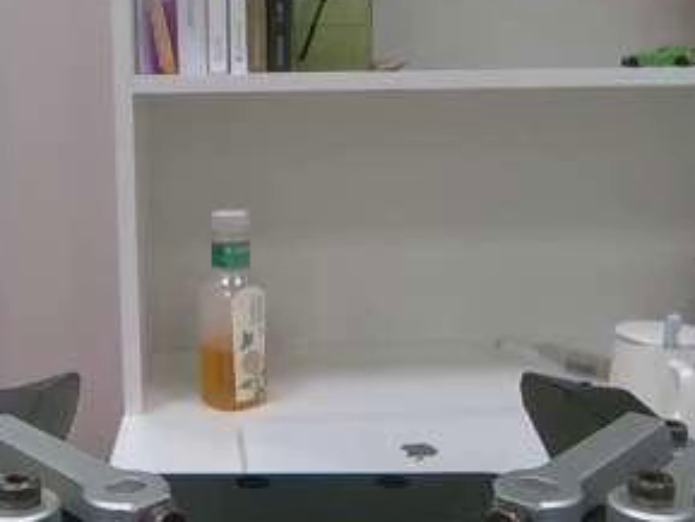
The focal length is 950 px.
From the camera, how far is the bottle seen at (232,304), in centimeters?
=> 95.2 cm
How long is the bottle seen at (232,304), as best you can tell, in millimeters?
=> 203 mm
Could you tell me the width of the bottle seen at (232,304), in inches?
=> 2.5 in
